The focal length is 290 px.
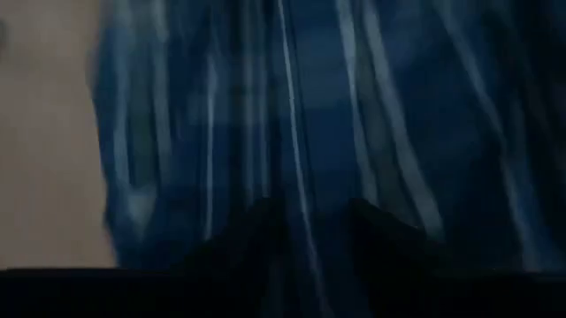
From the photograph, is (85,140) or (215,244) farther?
(85,140)

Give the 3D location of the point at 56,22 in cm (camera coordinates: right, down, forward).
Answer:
(-19.2, -11.7, 24.0)

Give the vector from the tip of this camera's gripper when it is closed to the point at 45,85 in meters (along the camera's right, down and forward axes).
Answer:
(-0.200, -0.079, 0.117)

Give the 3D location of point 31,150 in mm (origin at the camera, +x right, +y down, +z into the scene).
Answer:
(-189, -7, 213)

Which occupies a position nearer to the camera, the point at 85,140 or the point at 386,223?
the point at 386,223

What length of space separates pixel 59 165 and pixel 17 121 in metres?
0.06

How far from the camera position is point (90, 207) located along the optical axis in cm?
18.9

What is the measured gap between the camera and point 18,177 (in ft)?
0.69

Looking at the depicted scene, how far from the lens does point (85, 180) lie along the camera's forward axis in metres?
0.20

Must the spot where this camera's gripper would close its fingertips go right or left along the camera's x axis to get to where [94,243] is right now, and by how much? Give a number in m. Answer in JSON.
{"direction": "left", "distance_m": 0.131}

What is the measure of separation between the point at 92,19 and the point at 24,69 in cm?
7.2

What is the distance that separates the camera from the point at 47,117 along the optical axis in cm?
21.7

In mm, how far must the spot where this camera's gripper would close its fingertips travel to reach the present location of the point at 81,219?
166

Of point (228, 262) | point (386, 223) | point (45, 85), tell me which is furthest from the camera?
point (45, 85)

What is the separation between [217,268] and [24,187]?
230mm

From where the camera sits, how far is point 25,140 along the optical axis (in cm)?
21.7

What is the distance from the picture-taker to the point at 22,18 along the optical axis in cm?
25.1

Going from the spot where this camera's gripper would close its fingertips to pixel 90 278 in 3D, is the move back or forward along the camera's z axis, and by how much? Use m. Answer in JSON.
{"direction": "back", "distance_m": 0.074}

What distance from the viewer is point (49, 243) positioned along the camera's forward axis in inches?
7.47

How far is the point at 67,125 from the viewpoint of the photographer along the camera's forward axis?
0.691 feet

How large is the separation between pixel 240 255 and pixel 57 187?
7.93 inches

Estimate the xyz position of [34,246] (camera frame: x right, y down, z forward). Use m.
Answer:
(-0.168, 0.059, 0.192)

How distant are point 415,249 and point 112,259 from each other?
180 mm

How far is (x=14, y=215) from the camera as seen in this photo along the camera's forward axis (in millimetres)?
202

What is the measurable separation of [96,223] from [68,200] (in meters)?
0.03

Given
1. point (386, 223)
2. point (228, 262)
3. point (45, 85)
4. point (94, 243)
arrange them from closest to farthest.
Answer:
1. point (228, 262)
2. point (386, 223)
3. point (94, 243)
4. point (45, 85)
